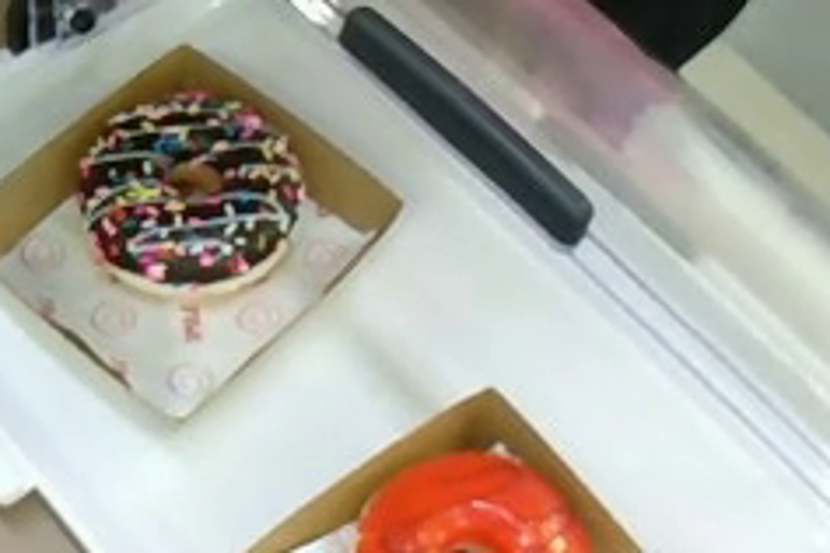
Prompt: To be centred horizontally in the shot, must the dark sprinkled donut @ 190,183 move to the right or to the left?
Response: right

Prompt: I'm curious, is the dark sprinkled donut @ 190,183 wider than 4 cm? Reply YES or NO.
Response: YES.

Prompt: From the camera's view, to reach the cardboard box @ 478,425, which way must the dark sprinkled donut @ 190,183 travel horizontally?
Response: right

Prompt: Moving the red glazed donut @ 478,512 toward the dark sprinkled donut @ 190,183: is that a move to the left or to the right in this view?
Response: left

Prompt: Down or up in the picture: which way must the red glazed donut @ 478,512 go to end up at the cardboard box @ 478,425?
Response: up

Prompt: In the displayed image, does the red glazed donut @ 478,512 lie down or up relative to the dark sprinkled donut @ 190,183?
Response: down

